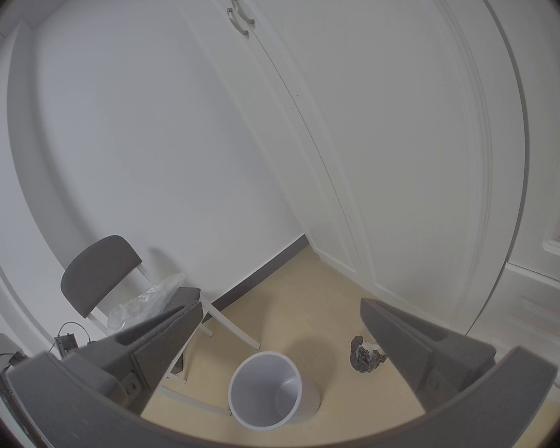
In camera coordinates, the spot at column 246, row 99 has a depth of 52.5 cm.
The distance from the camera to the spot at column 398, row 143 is 22.4 cm.
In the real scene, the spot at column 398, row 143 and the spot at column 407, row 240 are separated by 21.6 cm, point to point.
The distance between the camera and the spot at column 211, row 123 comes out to 79.1 cm.
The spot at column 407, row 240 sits 32.8 cm from the camera.
